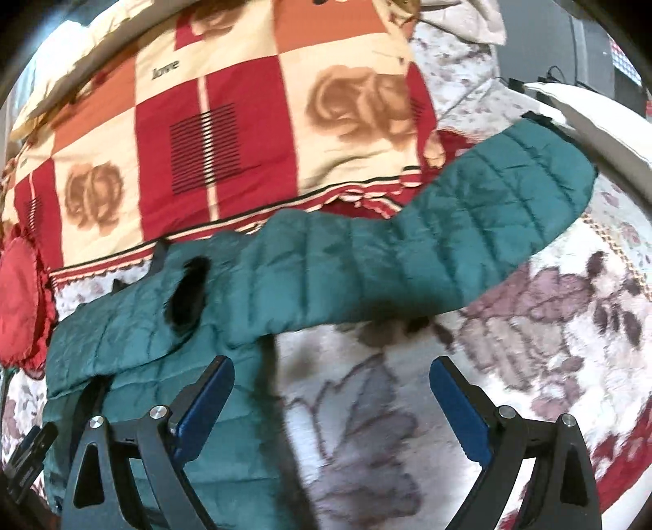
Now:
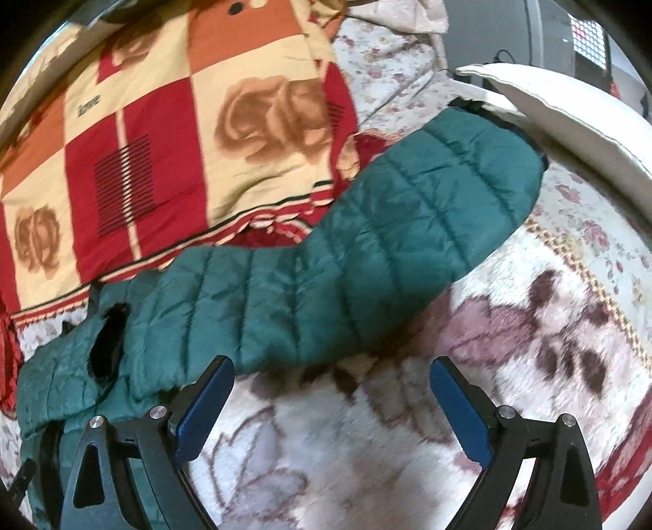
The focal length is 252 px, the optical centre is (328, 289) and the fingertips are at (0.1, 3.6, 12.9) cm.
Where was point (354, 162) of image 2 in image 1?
[440, 153]
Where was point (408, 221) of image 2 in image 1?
[498, 204]
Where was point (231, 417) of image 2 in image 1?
[339, 364]
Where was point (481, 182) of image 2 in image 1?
[552, 180]
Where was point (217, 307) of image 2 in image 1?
[331, 258]
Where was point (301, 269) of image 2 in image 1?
[396, 239]
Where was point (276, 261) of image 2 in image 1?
[372, 230]
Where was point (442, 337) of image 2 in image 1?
[522, 300]
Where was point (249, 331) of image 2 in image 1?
[367, 280]
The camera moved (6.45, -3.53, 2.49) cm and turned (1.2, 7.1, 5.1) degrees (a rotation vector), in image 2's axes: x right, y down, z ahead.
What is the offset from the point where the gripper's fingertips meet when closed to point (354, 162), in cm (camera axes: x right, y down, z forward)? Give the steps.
In image 1: (440, 153)
Lens distortion: too large to triangulate
Depth ≈ 26.1 cm
Right of the camera ≈ 3.0 cm
Down from the camera ≈ -14.5 cm
Offset = (right, down, depth) - fingertips = (3.0, -14.5, 26.1) - (0.1, 3.6, 12.9) = (2.9, -18.1, 13.2) cm
Between the fingers? no
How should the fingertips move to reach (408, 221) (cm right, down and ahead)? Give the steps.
In image 1: (498, 204)
Lens distortion: too large to triangulate
Depth ≈ 17.4 cm
Right of the camera ≈ 5.9 cm
Down from the camera ≈ -5.0 cm
Offset = (right, down, depth) - fingertips = (5.9, -5.0, 17.4) - (0.1, 3.6, 12.9) = (5.8, -8.6, 4.5) cm
Between the fingers? no
